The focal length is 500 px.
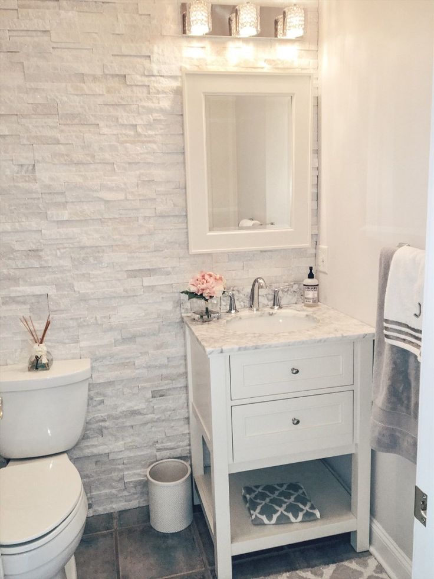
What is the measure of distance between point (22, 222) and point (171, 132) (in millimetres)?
708

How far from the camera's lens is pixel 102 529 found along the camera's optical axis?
2.15 meters

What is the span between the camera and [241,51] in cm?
208

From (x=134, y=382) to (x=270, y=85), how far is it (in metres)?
1.40

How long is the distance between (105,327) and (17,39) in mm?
1166

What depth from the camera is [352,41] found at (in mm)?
1862

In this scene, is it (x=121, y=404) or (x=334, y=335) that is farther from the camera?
(x=121, y=404)

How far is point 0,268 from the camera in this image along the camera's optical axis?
6.56 ft

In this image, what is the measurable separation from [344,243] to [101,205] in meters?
1.01

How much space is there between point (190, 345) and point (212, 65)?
1.18m

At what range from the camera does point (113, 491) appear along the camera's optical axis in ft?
7.38

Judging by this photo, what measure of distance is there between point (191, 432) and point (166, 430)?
0.12 m

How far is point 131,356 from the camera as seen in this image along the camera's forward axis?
2182mm

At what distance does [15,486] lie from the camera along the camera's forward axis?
170 cm

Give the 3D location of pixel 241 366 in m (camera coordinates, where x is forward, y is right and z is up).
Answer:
(1.73, 0.08, -0.27)

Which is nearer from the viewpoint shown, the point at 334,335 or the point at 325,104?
the point at 334,335

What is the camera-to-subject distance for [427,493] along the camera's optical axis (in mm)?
695

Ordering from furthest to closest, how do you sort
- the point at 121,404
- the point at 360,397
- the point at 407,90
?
1. the point at 121,404
2. the point at 360,397
3. the point at 407,90

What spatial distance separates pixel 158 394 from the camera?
7.34ft

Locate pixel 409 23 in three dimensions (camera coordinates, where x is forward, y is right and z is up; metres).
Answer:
(1.52, 0.59, 0.81)

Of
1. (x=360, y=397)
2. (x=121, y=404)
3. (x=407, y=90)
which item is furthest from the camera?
(x=121, y=404)

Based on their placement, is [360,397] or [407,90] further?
[360,397]

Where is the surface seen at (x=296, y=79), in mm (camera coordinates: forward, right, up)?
(2107, 336, 887)
